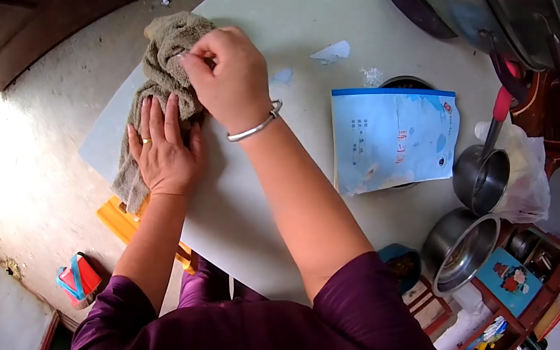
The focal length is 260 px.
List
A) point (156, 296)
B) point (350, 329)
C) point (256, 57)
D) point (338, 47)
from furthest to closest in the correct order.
point (338, 47) → point (156, 296) → point (256, 57) → point (350, 329)

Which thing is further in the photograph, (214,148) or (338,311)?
(214,148)

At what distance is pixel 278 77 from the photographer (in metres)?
0.357

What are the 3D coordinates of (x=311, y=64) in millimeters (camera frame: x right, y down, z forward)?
(47, -167, 358)

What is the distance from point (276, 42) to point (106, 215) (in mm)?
714

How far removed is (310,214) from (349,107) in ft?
0.636

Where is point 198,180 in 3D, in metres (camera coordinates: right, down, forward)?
(-0.121, 0.008, 0.367)

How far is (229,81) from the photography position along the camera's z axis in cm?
22.9

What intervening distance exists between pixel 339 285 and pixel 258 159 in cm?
15.9

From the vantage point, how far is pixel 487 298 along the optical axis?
1.455m

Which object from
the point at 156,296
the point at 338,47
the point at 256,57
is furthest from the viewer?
the point at 338,47

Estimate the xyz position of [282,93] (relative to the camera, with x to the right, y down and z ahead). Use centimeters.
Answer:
(0.4, -12.1, 36.5)

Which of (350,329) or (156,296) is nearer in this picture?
(350,329)

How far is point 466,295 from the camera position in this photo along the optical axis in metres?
1.643

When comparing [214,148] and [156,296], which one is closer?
[156,296]

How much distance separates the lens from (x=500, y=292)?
1.320m

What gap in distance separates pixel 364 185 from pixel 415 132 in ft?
0.422

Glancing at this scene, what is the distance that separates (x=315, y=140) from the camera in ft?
1.295

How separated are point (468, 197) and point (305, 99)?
17.02 inches

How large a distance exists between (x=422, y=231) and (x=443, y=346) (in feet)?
7.585

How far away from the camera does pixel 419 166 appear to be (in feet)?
1.357

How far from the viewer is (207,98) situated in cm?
23.7

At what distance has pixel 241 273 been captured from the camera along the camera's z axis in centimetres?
46.7
